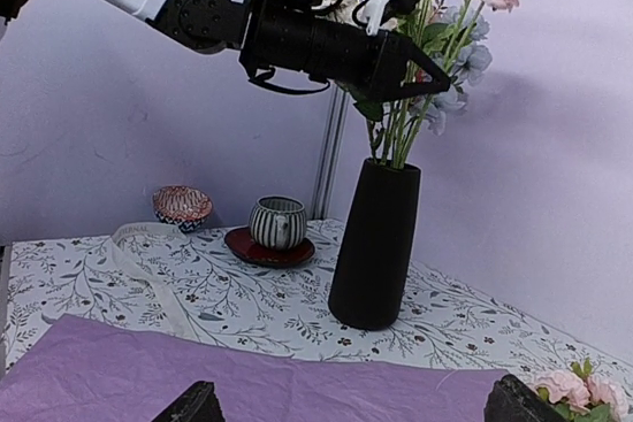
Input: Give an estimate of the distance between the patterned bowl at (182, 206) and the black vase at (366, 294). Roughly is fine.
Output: Straight line: 40 cm.
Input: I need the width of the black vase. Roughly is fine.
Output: Maybe 8 cm.
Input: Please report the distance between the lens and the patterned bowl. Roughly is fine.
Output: It's 68 cm away.
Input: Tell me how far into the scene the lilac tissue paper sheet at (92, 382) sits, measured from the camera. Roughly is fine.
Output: Roughly 28 cm.
